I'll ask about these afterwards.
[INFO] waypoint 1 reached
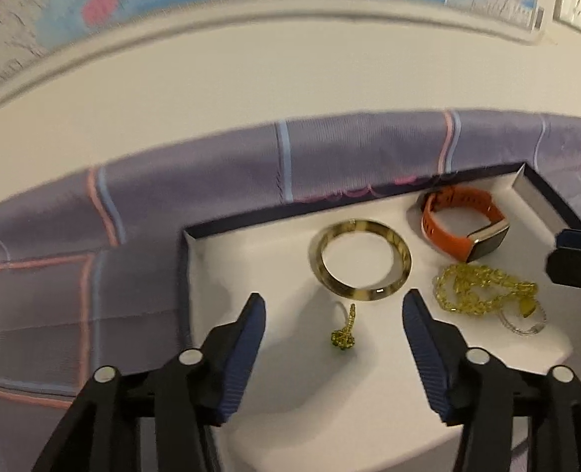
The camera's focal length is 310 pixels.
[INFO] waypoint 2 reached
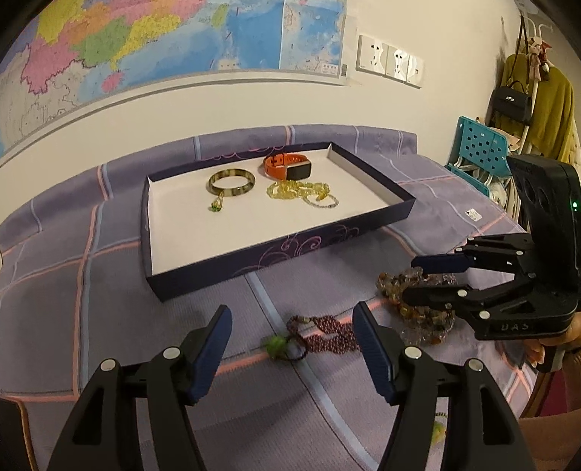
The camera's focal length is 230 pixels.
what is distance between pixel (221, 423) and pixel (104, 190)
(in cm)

About 37.4 cm apart.

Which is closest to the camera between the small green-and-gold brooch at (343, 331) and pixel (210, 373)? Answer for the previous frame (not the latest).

Closer: pixel (210, 373)

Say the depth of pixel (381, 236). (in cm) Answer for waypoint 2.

Looks like 24.4 cm.

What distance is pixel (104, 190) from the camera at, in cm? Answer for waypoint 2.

The camera is 28.5 cm from pixel (104, 190).

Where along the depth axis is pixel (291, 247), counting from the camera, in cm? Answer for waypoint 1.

Approximately 20.6 cm.

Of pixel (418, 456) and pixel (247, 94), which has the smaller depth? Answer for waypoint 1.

pixel (418, 456)

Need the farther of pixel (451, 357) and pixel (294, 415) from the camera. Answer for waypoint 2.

That would be pixel (451, 357).

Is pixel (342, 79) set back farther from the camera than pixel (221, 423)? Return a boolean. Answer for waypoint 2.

true

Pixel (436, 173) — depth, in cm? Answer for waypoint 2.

Maybe 42.4 cm.

